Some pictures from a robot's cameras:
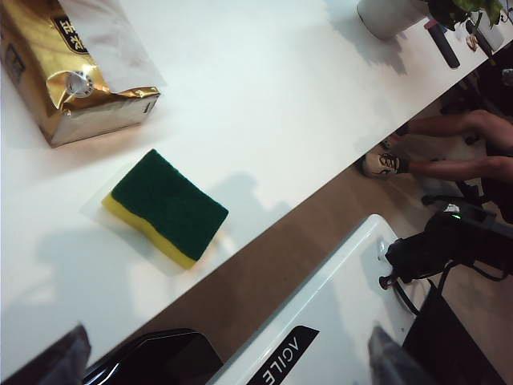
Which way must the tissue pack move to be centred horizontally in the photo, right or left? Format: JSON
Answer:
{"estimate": "right"}
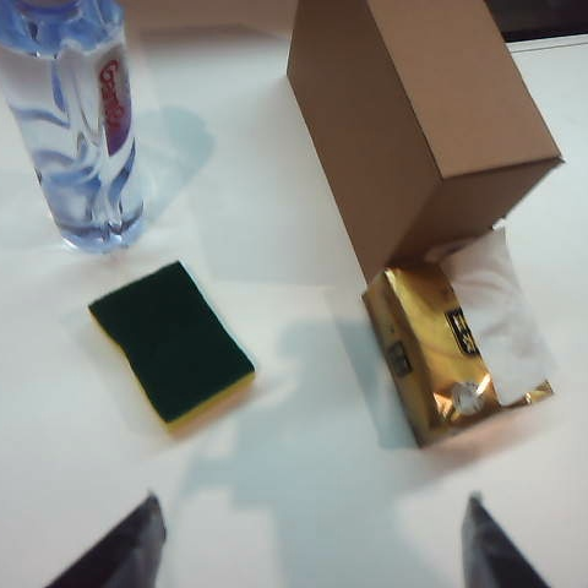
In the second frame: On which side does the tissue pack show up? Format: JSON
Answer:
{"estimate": "right"}
